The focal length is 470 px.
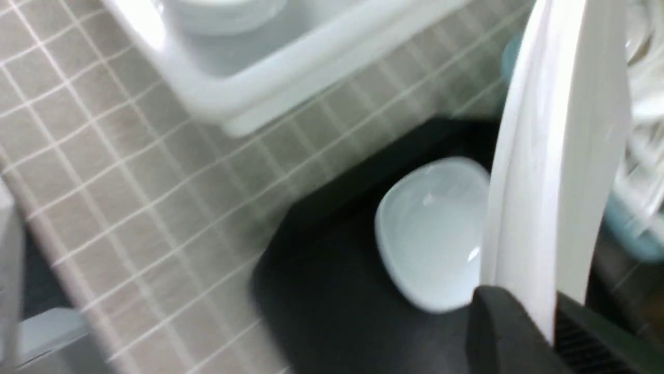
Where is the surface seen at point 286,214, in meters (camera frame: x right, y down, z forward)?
(-0.051, 0.017, 0.432)

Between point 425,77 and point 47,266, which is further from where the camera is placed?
point 425,77

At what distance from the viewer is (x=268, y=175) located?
0.460 metres

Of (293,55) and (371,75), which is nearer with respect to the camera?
(293,55)

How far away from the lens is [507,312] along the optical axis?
0.085 metres

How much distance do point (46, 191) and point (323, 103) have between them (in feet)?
0.889

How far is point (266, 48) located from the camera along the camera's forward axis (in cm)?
48.6

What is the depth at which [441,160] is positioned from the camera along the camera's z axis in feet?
1.610

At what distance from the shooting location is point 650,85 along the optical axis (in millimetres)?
468

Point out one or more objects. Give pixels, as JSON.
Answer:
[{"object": "plate", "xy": [561, 156]}]

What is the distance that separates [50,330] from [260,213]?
203 mm

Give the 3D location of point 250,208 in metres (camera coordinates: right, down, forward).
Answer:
(-0.087, 0.012, 0.450)

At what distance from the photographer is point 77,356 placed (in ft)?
1.318

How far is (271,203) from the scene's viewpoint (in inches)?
17.89

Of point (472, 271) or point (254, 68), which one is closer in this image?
point (254, 68)

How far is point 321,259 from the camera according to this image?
1.473ft

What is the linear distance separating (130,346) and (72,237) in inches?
4.32

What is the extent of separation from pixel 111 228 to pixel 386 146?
26.8 centimetres
